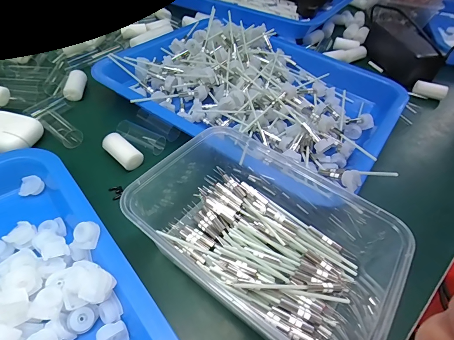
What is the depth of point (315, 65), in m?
0.344
